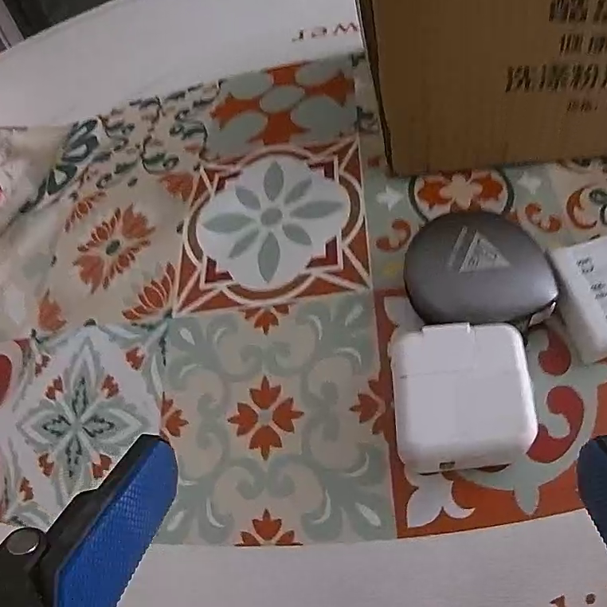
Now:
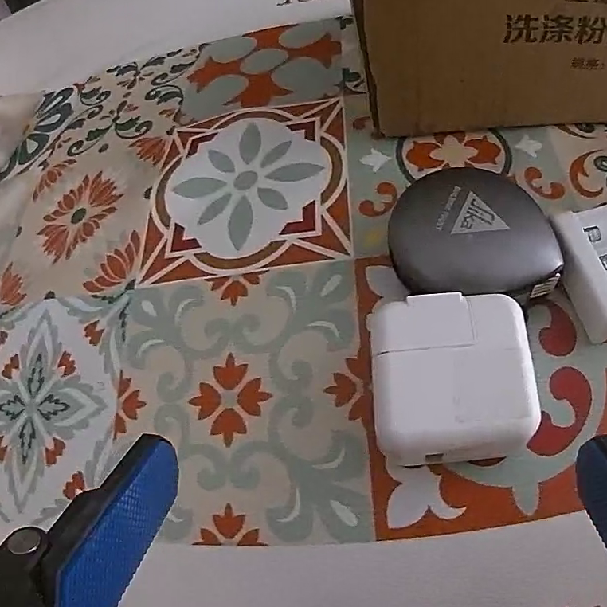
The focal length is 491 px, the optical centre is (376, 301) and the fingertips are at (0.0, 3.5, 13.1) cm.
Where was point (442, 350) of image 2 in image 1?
[453, 373]
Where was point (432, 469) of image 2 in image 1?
[445, 476]
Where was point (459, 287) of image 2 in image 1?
[466, 319]
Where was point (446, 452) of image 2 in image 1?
[457, 461]
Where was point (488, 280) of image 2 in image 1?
[492, 311]
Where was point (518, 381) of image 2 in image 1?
[517, 399]
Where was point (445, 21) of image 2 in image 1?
[452, 75]
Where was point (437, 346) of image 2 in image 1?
[448, 370]
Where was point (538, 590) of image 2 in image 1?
[541, 580]
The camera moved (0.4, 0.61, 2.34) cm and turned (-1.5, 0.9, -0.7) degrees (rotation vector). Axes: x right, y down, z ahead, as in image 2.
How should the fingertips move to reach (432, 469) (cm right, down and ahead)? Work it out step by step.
In image 1: (445, 476)
Lens distortion: small
Without the rotation = (445, 476) rotated by (1.5, -0.9, 0.7) degrees = (435, 462)
Parallax in y = 462 − 469 = -7 px, too small to triangulate
Depth by eye ≈ 14.5 cm
Right of the camera ≈ 1.7 cm
Down from the camera ≈ 5.2 cm
From the fingertips = (right, down, depth) − fingertips = (1.7, 5.2, 14.5) − (0.0, 3.5, 13.1) = (1.7, 1.7, 1.4) cm
Is that point where the fingertips would close? no
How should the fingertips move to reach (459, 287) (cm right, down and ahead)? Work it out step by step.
In image 1: (466, 319)
Lens distortion: small
Without the rotation = (466, 319) rotated by (1.5, -0.9, 0.7) degrees = (458, 307)
Parallax in y = 307 − 287 = 20 px
Pixels from centre = 307 − 301 = 6 px
Depth = (focal length × move down − pixels from centre × move ahead) / parallax = (491 × 0.61 − 6 × 2.34) / 20 = (299.51 − 14.04) / 20 = 285.47 / 20 = 14.3 cm
Right of the camera = (x − centre x) × depth / focal length = (459 − 376) × 14.3 / 491 = 2.4 cm
Down from the camera = (y − centre y) × depth / focal length = (287 − 301) × 14.3 / 491 = -0.4 cm
From the fingertips = (right, down, depth) − fingertips = (2.4, -0.4, 14.3) − (0.0, 3.5, 13.1) = (2.4, -3.9, 1.2) cm
Is that point where the fingertips would close? no
